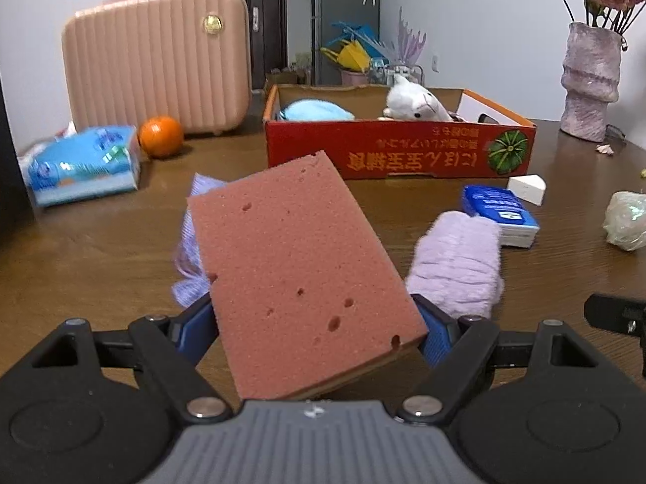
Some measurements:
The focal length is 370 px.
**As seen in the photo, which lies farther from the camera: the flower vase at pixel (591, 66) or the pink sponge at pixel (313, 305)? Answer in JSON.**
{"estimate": "flower vase"}

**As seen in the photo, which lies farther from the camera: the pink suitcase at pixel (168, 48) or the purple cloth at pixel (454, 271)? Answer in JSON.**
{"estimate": "pink suitcase"}

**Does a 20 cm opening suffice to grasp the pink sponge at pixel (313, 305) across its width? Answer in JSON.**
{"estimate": true}

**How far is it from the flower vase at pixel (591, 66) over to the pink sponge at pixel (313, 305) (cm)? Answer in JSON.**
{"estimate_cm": 74.0}

